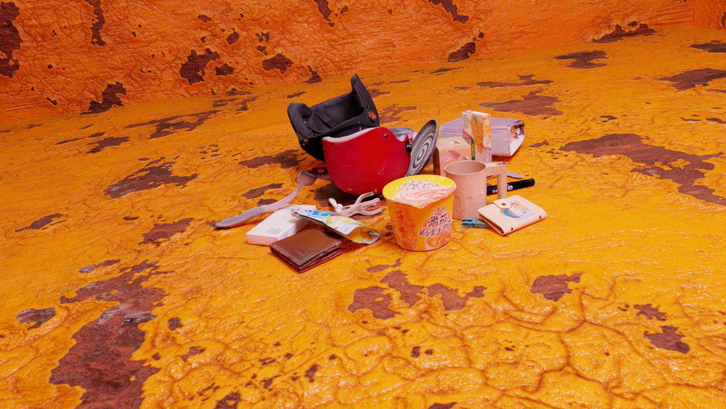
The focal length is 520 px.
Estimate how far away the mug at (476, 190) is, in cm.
107.7
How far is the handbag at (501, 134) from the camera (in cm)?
142.1
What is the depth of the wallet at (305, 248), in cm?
101.3
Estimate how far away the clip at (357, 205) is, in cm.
115.1
